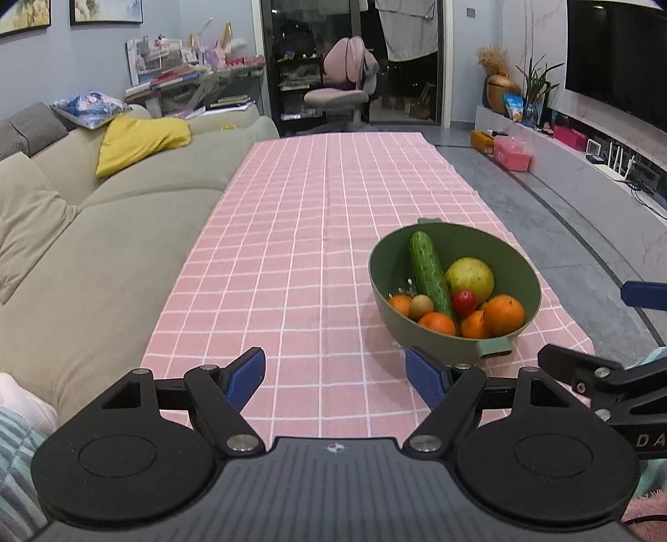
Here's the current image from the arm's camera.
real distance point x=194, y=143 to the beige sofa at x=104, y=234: 26.1 inches
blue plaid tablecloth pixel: No blue plaid tablecloth in view
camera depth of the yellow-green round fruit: 13.2 inches
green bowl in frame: Yes
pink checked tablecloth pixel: x=317, y=234
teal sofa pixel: Not found
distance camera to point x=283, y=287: 16.8 inches
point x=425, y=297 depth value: 12.5 inches
